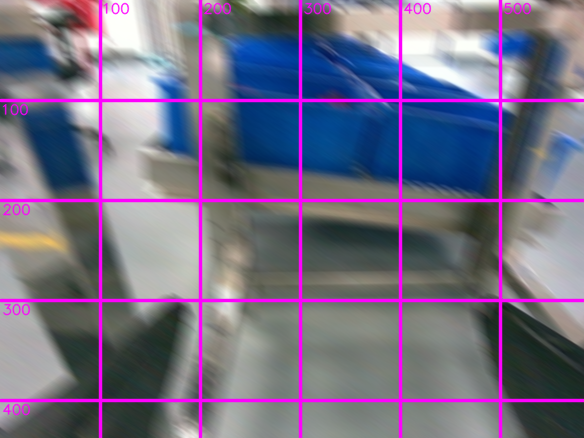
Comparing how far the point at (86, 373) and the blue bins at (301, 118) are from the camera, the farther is the blue bins at (301, 118).
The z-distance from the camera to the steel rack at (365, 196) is eighty-six centimetres.
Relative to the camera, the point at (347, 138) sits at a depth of eighty-two centimetres.
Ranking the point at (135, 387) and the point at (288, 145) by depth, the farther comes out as the point at (288, 145).
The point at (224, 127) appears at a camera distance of sixty-five centimetres.
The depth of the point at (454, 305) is ninety-four centimetres.
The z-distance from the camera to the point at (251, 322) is eighty-eight centimetres.
